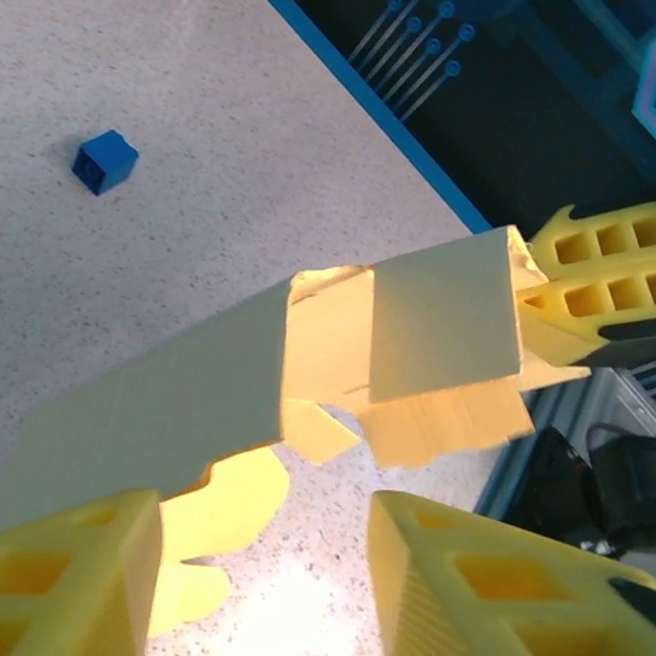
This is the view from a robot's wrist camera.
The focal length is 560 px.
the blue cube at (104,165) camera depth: 0.44 m
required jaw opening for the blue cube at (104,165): 0.05 m
